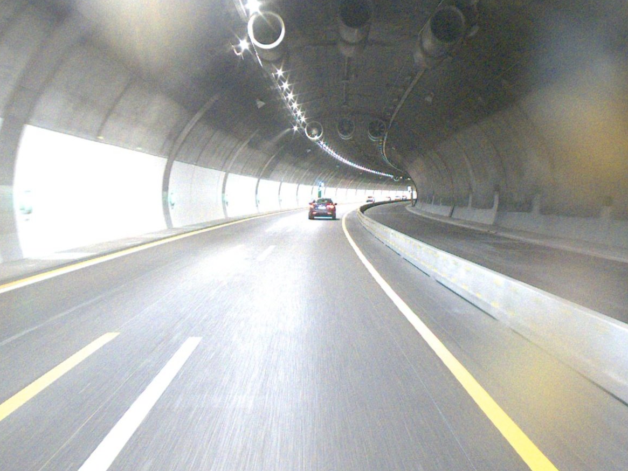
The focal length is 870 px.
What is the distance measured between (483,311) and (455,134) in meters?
44.2

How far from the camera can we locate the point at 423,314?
1137cm

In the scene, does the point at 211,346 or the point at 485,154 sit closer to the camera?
the point at 211,346

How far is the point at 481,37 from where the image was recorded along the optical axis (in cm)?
3144

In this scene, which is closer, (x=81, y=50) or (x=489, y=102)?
(x=81, y=50)

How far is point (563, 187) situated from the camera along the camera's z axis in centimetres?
3502

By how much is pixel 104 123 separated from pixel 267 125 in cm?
3490

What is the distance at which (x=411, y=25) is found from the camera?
1330 inches

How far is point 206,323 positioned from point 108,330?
3.96 feet

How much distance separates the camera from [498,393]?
681cm

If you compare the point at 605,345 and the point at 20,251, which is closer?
the point at 605,345

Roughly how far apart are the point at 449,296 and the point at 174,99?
21.5m

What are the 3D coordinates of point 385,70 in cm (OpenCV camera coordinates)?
(384, -851, 4666)

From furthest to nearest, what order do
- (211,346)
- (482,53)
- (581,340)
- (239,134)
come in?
(239,134) → (482,53) → (211,346) → (581,340)

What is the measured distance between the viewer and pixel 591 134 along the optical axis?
98.7ft

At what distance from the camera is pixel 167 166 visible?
128 ft

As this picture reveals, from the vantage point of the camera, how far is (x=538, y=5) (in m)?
24.9

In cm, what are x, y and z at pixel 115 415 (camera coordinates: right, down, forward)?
(-135, 116, 598)

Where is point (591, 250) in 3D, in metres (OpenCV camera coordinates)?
(8.29, 0.42, 25.96)

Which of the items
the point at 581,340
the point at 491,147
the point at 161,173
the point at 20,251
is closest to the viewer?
the point at 581,340

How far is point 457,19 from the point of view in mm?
29039

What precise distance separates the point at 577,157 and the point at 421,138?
1534 inches

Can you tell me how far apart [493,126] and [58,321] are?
3578 centimetres
